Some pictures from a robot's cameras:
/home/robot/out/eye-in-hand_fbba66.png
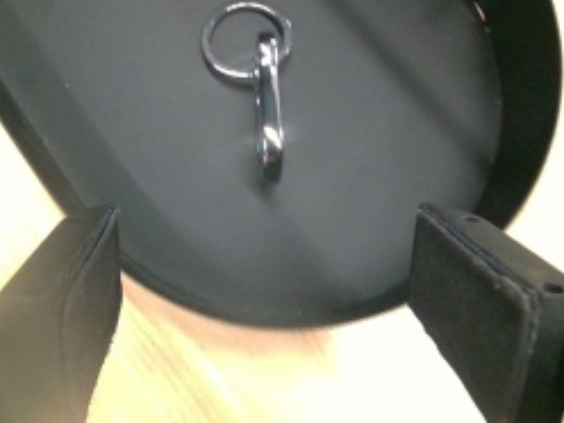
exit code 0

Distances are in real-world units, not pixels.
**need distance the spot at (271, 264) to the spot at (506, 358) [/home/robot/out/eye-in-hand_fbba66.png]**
Around 9.0 centimeters

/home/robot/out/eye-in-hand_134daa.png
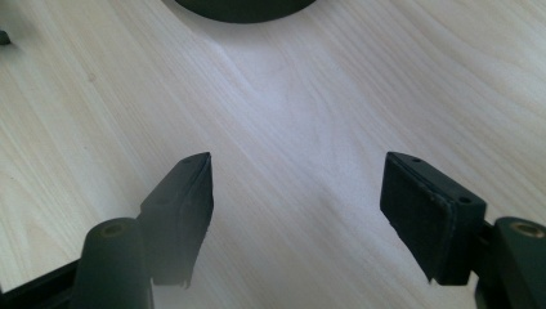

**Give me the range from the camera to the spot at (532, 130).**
Around 16.7 centimeters

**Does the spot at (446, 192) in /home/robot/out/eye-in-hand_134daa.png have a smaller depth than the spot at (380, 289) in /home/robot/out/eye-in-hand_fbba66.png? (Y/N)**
Y

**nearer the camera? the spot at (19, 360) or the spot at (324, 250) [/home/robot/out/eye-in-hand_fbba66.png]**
The spot at (19, 360)

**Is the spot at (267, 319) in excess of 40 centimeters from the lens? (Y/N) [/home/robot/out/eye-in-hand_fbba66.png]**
N

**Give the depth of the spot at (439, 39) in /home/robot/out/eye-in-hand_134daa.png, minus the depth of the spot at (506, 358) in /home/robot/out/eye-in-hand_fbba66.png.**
10.4 centimeters

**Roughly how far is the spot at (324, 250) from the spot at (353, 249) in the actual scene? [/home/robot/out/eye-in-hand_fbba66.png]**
Around 0.9 centimeters

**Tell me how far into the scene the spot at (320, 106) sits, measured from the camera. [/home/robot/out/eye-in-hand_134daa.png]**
Around 17.5 centimeters

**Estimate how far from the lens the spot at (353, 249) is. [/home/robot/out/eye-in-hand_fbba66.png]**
Around 16.2 centimeters

